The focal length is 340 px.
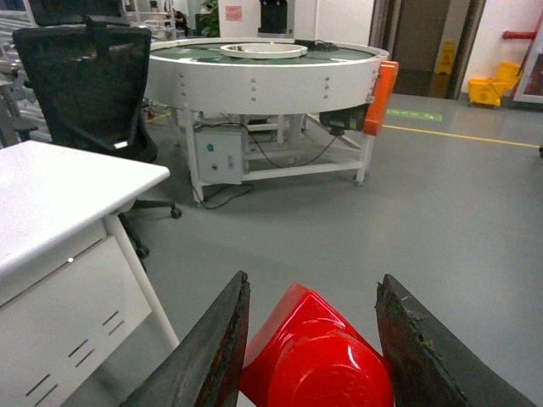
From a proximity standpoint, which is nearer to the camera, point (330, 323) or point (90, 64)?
point (330, 323)

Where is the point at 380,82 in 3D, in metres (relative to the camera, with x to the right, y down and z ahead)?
(0.628, -0.777, 2.039)

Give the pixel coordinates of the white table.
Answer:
(51, 195)

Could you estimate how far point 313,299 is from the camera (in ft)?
0.30

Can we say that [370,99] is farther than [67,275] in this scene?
Yes

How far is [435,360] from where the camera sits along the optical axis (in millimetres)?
65

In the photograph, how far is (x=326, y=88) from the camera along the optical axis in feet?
5.90

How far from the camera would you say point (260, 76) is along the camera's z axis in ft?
5.53

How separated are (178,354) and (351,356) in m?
0.04

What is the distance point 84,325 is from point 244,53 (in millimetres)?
1930

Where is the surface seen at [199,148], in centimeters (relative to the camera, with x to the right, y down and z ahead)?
(-44.1, -36.2, 196.7)

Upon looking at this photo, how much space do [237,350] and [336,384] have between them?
2.3 cm

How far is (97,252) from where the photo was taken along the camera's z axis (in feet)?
2.63

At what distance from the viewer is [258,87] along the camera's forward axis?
170.8cm

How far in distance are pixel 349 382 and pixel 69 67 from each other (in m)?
1.54

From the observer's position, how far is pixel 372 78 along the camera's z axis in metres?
2.01

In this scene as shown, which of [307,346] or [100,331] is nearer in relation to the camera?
[307,346]

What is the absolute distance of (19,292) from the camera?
0.66m

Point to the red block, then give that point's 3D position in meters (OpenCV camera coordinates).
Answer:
(319, 355), at (0.009, 0.030, 0.070)
